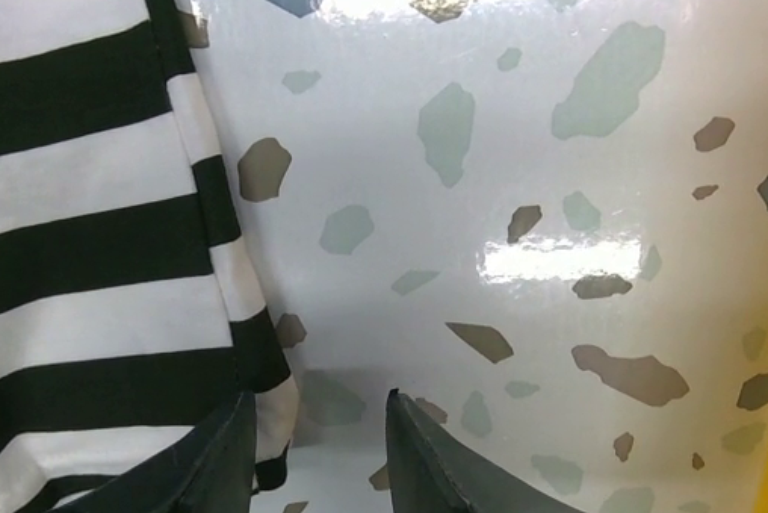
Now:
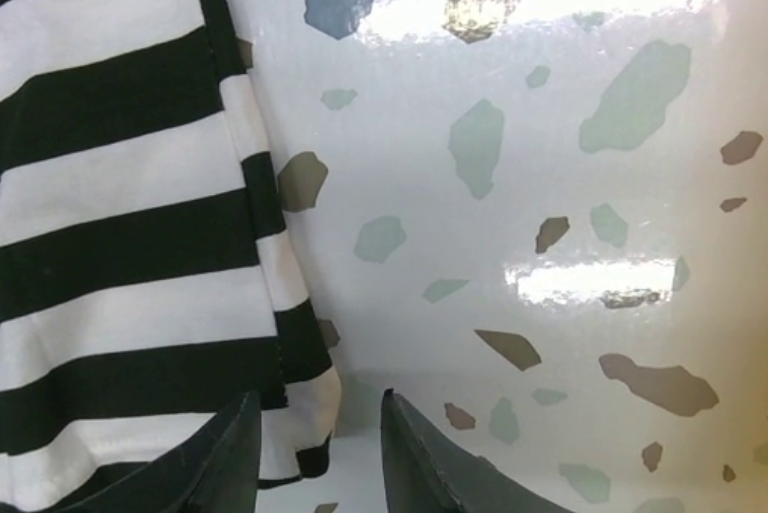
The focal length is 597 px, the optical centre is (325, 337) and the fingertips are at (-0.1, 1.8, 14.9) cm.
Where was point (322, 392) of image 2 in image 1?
[280, 402]
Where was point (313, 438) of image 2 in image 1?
[271, 449]
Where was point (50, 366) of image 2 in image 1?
out of view
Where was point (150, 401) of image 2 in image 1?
[100, 414]
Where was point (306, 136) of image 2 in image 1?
[267, 122]
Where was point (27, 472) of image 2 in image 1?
out of view
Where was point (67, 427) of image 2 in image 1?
[12, 441]
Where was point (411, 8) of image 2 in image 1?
out of view
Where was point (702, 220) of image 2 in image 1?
[674, 208]
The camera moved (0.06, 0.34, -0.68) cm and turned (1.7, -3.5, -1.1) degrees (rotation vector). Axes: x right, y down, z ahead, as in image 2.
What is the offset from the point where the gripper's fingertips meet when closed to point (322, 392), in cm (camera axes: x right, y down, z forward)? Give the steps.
Same point in image 1: (280, 402)
Lens distortion: too large to triangulate
Depth by eye: about 16.6 cm
Right of the camera = (x - centre x) * depth / focal length = (322 - 325) * 16.6 / 597 = -0.1 cm
Down from the camera = (y - centre y) * depth / focal length = (392 - 337) * 16.6 / 597 = 1.5 cm
Offset = (right, down, depth) - fingertips = (-0.1, 1.5, 16.6) - (-0.1, 1.8, 14.9) = (0.0, -0.3, 1.7) cm
Would the fingertips close on that exact spot? maybe
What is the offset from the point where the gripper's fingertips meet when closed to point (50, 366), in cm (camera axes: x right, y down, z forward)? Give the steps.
Same point in image 1: out of view, so can't triangulate
Depth by eye: about 17.7 cm
Right of the camera = (x - centre x) * depth / focal length = (50 - 325) * 17.7 / 597 = -8.2 cm
Down from the camera = (y - centre y) * depth / focal length = (366 - 337) * 17.7 / 597 = 0.9 cm
Offset = (right, down, depth) - fingertips = (-8.2, 0.9, 17.7) - (-0.1, 1.8, 14.9) = (-8.1, -0.9, 2.8) cm
Would the fingertips close on that exact spot? no
